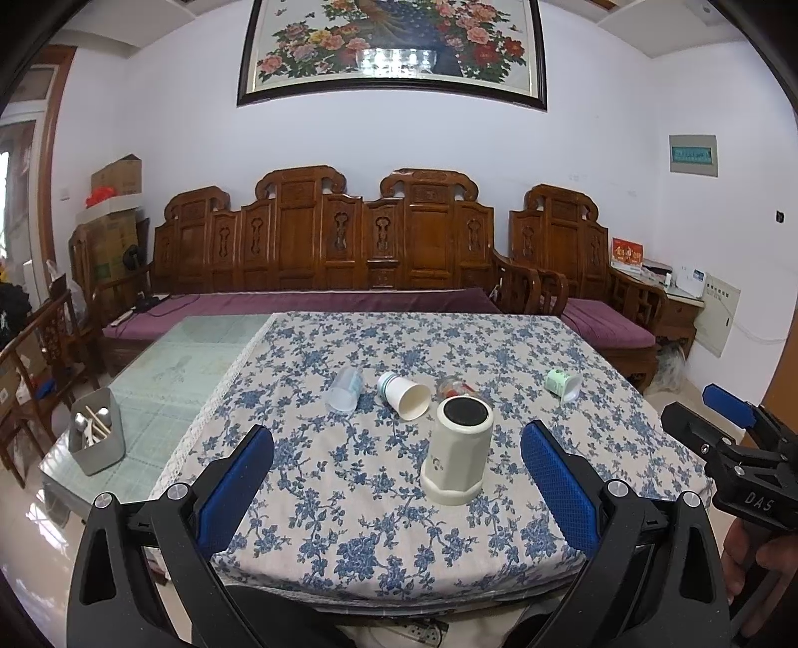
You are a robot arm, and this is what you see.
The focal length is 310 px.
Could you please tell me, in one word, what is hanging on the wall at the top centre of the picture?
Painting
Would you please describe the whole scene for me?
This is a living room with white walls and carved wooden seating that has purple cushions. In the foreground, a table with a blue floral cover holds several cups and a pale cylindrical container with a dark round top. Black gripper jaws with blue pads reach in from the bottom, and another similar device is held in a hand on the right.
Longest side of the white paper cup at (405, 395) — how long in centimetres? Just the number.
10.2
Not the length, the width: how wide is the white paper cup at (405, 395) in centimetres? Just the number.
6.1
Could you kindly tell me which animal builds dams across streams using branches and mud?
The beaver
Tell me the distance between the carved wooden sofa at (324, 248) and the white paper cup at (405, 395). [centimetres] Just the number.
126.0
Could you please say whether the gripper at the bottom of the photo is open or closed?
It is open.
